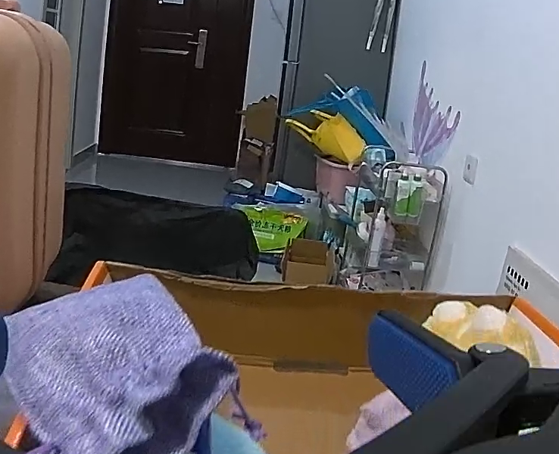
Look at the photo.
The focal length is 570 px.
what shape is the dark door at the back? a tall rectangle
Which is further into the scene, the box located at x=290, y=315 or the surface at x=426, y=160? The surface at x=426, y=160
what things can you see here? there's a purple cloth pouch, an open cardboard box, a pinkish suitcase, a dark door, a black bag-like bundle, a yellow watering can and a metal rack with bottles.
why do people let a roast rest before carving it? resting lets the juices settle back into the meat so fewer run out when you slice it.
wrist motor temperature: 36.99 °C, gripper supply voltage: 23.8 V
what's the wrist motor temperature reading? the wrist motor temperature is 36.99 °C.
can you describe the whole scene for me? it's a room in a home, seen from above an open cardboard box with a purple cloth item and some soft-looking things in or over it. behind it there's a long black bundle on the floor and a cluttered corner with a rack, a pink bucket and other household stuff. a dark brown door is at the back.
